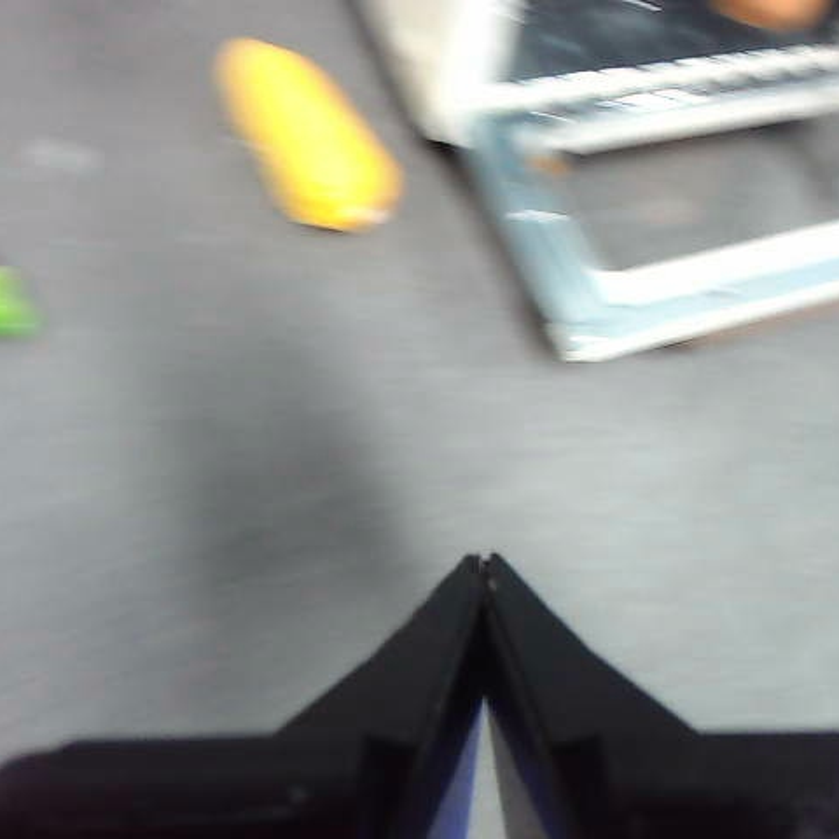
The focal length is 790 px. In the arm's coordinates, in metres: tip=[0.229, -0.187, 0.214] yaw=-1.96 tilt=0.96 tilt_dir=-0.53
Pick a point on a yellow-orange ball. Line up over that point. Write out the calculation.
Yellow-orange ball: pixel (306, 133)
Where the gripper would land: (379, 808)
Offset right in the picture ≈ -0.062 m
Offset up in the picture ≈ 0.309 m
Picture right, in the arm's axes = (cos(yaw), sin(yaw)) = (cos(-1.96), sin(-1.96)) = (-0.379, -0.925)
Picture up, in the arm's axes = (-sin(yaw), cos(yaw)) = (0.925, -0.379)
Move = offset right × picture right + offset up × picture up = -0.062 × (-0.379, -0.925) + 0.309 × (0.925, -0.379) = (0.309, -0.060) m
Target = tip + move = (0.229, -0.187) + (0.309, -0.060) = (0.538, -0.247) m
Length of the move = √(0.309² + (-0.060)²) = 0.315 m
Lined up before moving (within 0.02 m)? 0.315 ≥ 0.02, so no
